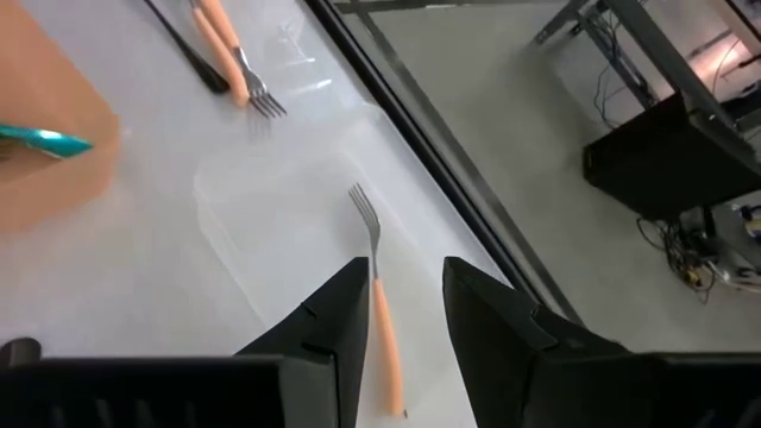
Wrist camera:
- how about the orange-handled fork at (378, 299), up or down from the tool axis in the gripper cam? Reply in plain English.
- In the camera picture, the jaws need to travel toward the orange-handled fork at (378, 299) by going down.
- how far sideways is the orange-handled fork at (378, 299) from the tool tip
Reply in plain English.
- Lining my fingers up with the orange-handled fork at (378, 299) takes a sideways move of 0.01 m to the left.
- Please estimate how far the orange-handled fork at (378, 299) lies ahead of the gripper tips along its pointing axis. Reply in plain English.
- The remaining forward travel before the fingers are even with the orange-handled fork at (378, 299) is 0.20 m.
